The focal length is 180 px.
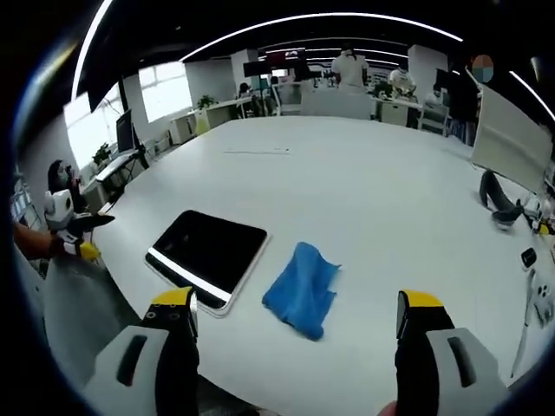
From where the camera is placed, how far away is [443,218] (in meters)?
0.292

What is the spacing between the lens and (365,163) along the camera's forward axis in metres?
0.493

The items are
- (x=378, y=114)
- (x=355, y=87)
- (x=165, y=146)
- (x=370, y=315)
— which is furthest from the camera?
(x=165, y=146)

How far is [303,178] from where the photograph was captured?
449 mm

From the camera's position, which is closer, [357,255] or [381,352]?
[381,352]

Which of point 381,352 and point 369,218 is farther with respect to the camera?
point 369,218

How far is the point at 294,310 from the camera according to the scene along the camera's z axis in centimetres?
18.4

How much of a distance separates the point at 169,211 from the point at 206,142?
1.923ft

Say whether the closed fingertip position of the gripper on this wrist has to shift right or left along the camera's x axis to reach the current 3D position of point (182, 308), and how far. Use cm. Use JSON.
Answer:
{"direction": "left", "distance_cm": 6.9}

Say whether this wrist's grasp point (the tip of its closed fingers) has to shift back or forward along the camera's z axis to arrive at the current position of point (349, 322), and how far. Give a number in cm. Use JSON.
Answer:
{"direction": "forward", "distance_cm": 5.8}

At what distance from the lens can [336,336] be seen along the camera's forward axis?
0.572 feet

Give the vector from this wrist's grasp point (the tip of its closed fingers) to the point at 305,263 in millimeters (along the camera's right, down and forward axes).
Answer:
(11, 14, 104)

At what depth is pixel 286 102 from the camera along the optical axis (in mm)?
1947

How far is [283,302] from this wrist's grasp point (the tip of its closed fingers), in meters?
0.096

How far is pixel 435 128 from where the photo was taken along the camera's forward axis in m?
2.136

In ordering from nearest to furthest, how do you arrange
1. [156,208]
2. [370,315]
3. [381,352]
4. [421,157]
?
[381,352] → [370,315] → [156,208] → [421,157]

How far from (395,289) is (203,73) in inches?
257.64

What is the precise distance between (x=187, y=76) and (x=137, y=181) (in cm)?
545.0

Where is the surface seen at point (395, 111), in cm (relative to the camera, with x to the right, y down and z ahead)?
(156.8, -147.5, 206.5)

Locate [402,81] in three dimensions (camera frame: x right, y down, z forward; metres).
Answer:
(2.365, -2.685, 2.508)

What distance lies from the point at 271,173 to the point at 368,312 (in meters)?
0.395

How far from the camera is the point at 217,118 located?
3.483 m

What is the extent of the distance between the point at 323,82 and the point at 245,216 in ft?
9.543

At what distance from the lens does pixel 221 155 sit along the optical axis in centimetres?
64.0

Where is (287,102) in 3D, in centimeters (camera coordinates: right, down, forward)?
(-1.7, -132.4, 194.6)

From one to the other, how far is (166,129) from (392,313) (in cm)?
561.0

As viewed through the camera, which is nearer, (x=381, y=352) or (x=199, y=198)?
(x=381, y=352)
